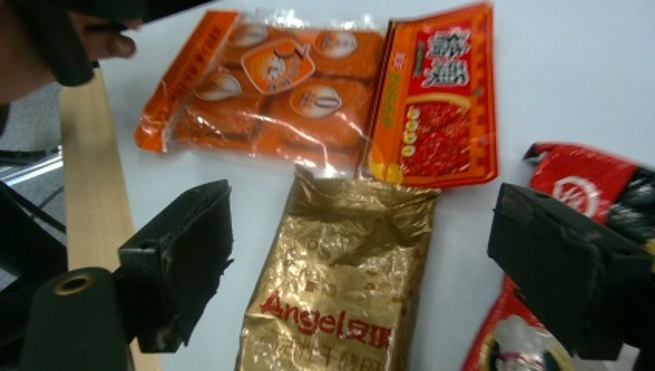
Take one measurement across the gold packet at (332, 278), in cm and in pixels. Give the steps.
True span: about 8.0 cm
Endpoints: (265, 266), (418, 294)
Span in pixels = sqrt((418 - 265)^2 + (294 - 266)^2) = 156 px
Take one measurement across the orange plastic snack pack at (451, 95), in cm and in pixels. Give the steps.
True span: about 8.4 cm
Endpoints: (376, 97), (494, 94)
Span in pixels = sqrt((494 - 376)^2 + (97 - 94)^2) = 118 px
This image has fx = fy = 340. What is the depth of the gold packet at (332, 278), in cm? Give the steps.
Depth = focal length * true span / span in pixels = 340 * 8.0 / 156 = 17.4 cm
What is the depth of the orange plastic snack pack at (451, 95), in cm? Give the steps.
Depth = focal length * true span / span in pixels = 340 * 8.4 / 118 = 24.2 cm
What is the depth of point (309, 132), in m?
0.237
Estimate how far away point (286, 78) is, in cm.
26.4
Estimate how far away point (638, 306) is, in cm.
6.2
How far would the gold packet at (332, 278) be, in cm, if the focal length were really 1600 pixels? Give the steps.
Depth = focal length * true span / span in pixels = 1600 * 8.0 / 156 = 82.1 cm
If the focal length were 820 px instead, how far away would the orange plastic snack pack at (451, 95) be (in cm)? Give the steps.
Depth = focal length * true span / span in pixels = 820 * 8.4 / 118 = 58.4 cm
